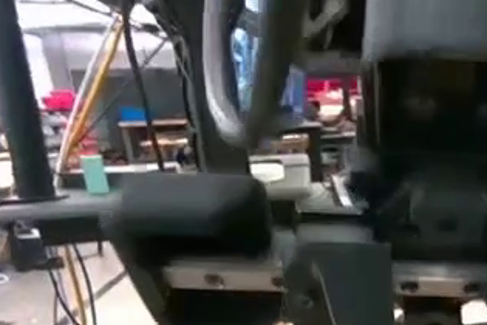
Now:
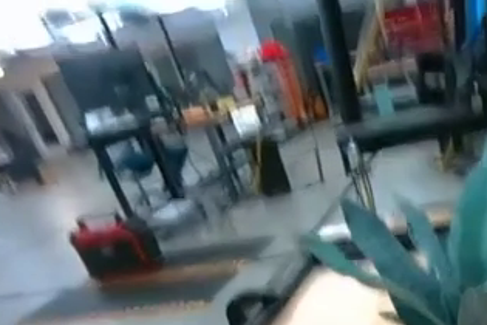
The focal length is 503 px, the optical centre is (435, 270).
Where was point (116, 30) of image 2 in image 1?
out of view
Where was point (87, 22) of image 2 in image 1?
out of view
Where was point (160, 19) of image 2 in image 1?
out of view
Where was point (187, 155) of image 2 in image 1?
out of view
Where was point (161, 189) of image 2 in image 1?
out of view
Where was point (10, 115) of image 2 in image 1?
out of view
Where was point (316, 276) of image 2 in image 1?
out of view
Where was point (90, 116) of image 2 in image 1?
out of view
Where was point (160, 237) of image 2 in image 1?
out of view
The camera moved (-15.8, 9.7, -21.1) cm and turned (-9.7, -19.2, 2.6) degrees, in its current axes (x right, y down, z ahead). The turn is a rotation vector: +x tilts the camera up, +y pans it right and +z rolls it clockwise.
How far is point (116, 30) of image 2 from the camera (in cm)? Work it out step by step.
In image 1: out of view, so can't triangulate
Depth by eye ~ 403.2 cm
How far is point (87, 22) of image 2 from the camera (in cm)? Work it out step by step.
In image 1: out of view, so can't triangulate
Depth by eye ~ 398.0 cm
